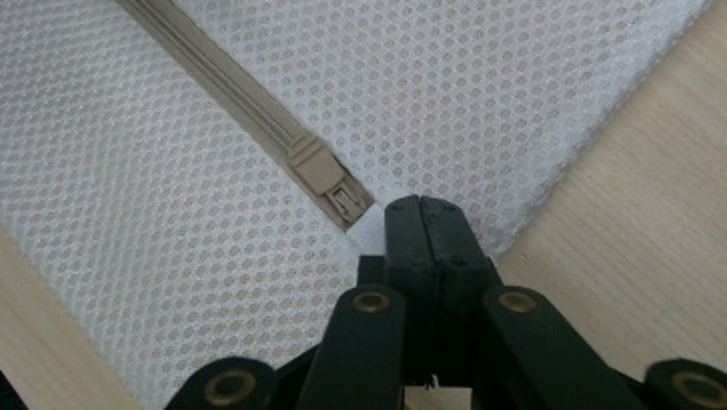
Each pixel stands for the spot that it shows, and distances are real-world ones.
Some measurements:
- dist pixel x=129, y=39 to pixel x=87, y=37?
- approx. 1.5 cm
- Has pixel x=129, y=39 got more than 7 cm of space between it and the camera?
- yes
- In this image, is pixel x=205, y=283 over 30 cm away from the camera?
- no
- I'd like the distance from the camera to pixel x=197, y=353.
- approx. 12.4 cm
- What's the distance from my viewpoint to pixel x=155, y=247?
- approx. 13.0 cm
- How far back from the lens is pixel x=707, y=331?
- approx. 10.4 cm
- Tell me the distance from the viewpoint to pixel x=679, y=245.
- approx. 10.7 cm
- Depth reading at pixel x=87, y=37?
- approx. 14.5 cm
